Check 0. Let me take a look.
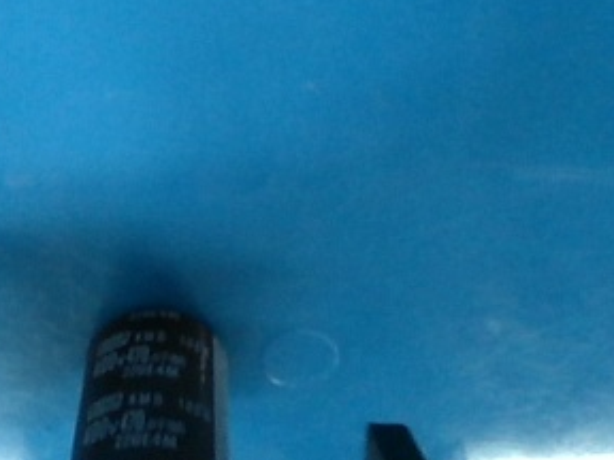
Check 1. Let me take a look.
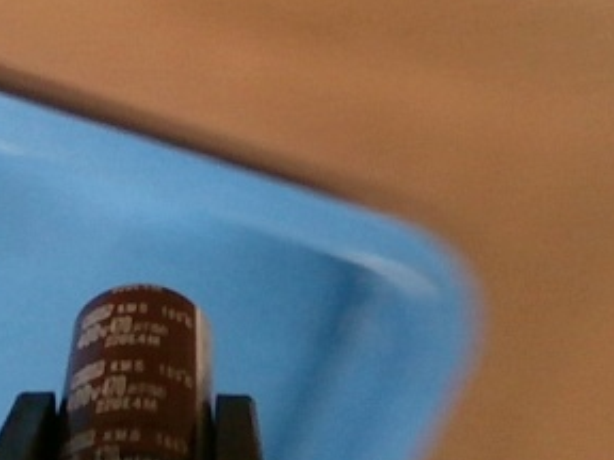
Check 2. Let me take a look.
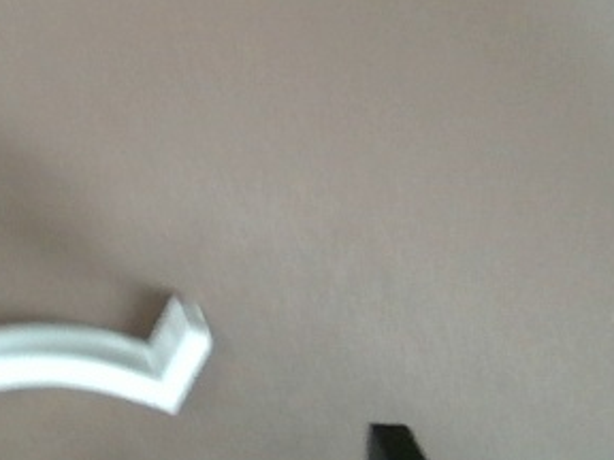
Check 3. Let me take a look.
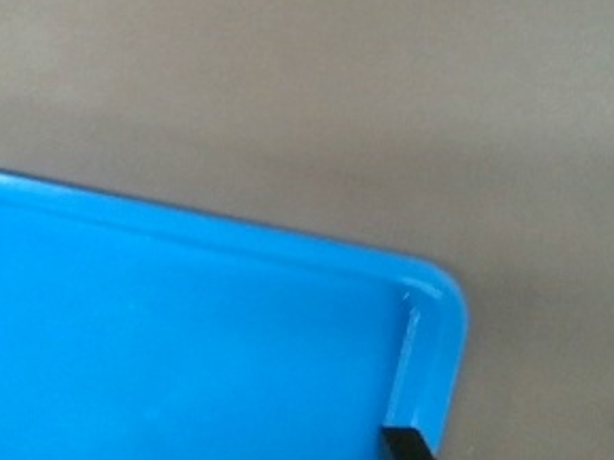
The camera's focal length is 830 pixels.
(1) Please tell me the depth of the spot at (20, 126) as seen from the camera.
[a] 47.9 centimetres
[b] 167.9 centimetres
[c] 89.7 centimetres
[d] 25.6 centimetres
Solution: a
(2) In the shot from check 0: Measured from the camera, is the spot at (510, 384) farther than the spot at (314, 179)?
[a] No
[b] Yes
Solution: b
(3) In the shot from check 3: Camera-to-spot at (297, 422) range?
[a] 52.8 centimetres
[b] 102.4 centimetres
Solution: a
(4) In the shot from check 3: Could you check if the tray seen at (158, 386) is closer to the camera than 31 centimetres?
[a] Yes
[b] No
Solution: b
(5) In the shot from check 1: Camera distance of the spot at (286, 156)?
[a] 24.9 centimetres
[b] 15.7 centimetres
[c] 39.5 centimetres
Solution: a
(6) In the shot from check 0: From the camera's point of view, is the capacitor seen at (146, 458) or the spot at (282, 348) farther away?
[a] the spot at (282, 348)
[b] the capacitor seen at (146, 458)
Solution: a
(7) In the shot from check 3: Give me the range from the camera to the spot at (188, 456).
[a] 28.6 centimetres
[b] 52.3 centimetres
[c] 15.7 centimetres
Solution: b
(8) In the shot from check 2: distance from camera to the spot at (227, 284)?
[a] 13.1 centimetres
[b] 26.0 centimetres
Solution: b
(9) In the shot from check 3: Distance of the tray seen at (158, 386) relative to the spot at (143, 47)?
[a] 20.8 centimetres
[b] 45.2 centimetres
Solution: a
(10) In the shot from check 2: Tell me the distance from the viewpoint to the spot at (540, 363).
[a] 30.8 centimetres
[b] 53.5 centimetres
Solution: a
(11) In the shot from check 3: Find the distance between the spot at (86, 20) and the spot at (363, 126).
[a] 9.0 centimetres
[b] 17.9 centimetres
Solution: b
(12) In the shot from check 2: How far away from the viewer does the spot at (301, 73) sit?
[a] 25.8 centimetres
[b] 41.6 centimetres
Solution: a
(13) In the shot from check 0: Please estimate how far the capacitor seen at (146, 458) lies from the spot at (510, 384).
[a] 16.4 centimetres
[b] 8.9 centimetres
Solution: b
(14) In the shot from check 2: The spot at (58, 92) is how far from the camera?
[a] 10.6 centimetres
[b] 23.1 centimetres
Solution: b
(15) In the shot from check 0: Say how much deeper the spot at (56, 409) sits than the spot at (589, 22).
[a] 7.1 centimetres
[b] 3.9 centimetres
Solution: b
